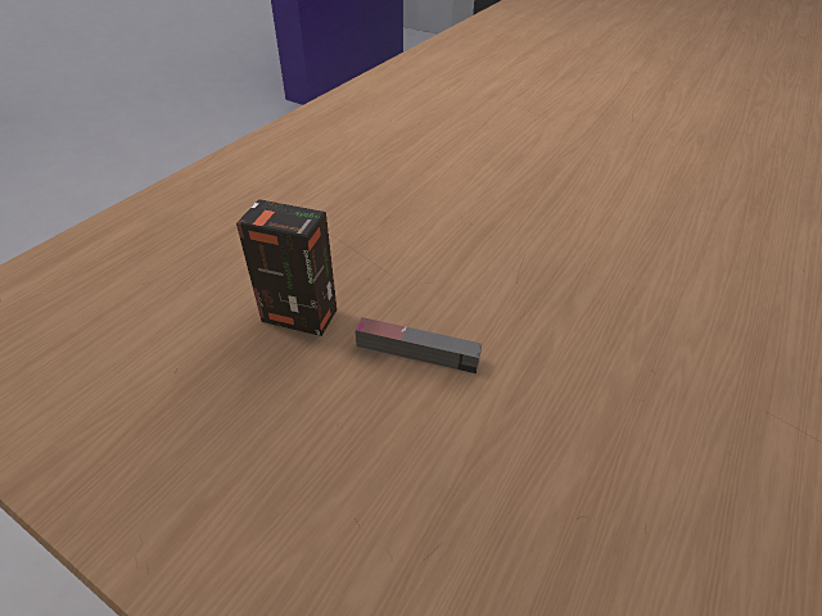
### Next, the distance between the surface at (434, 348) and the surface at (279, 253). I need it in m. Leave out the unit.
0.093

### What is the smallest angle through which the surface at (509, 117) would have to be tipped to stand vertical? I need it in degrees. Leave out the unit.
90

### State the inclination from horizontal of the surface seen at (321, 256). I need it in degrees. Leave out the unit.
90

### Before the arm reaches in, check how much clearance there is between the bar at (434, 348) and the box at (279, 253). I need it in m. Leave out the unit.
0.021

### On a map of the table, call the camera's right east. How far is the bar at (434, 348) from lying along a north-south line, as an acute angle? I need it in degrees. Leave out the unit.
75

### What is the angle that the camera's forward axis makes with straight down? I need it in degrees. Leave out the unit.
46

